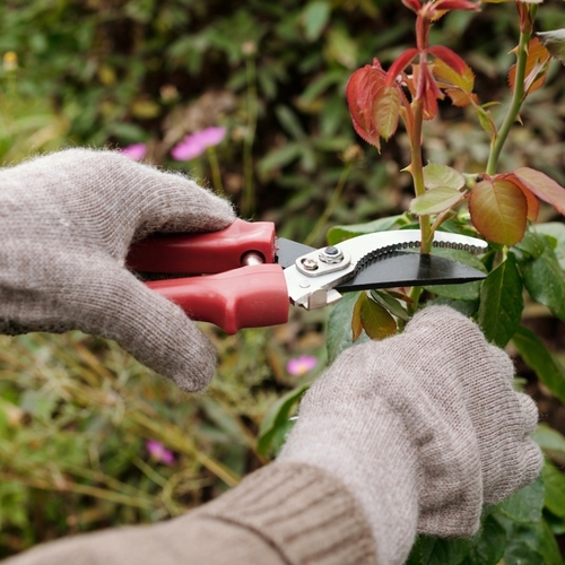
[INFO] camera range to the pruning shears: 44.8 cm
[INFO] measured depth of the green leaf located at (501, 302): 46.4 cm
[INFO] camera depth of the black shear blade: 43.2 cm
